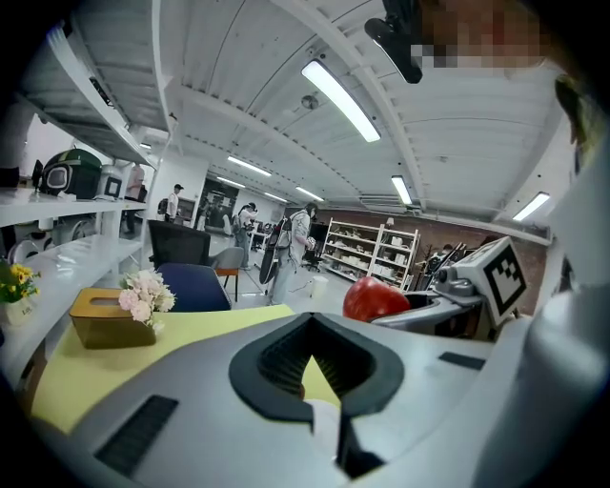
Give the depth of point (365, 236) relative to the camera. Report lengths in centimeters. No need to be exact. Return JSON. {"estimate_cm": 468}
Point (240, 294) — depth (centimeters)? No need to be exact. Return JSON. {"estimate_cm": 200}
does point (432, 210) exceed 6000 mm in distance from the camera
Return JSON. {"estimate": false}
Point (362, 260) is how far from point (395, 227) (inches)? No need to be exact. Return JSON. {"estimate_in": 59}
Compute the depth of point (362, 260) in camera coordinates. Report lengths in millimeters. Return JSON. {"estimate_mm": 4535}
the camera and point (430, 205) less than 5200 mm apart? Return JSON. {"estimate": true}
